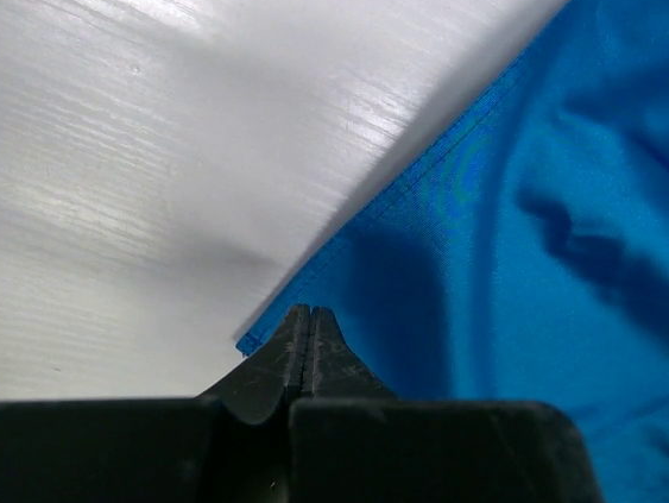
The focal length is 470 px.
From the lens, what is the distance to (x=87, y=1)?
0.128m

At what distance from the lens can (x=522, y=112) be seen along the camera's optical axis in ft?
0.537

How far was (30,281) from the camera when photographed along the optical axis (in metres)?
0.151

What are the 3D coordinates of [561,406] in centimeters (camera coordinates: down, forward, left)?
(7.2, 21.4, -10.5)

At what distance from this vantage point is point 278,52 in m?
0.143

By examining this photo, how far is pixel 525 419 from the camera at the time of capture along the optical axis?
3.3cm

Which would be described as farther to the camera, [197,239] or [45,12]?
[197,239]

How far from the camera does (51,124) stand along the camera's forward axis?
0.449ft

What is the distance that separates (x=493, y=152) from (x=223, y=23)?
0.325 ft

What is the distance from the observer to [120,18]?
0.431ft

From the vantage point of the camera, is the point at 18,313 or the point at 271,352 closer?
the point at 271,352

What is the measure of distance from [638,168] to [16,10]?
0.212 meters

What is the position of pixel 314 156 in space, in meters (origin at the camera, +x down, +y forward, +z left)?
(-0.032, 0.156, 0.007)

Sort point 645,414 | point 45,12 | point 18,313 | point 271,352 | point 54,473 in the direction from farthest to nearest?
point 645,414, point 18,313, point 45,12, point 271,352, point 54,473

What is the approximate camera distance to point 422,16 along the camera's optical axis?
0.147 metres

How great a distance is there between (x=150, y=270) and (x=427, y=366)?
11.3 cm

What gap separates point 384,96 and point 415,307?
7.9 centimetres

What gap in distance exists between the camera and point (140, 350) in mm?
168

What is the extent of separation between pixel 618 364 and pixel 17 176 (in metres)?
0.249

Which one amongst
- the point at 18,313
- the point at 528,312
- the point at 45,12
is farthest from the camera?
the point at 528,312

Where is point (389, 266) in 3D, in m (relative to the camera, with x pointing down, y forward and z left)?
(0.006, 0.174, -0.020)

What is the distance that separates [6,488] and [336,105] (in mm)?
139
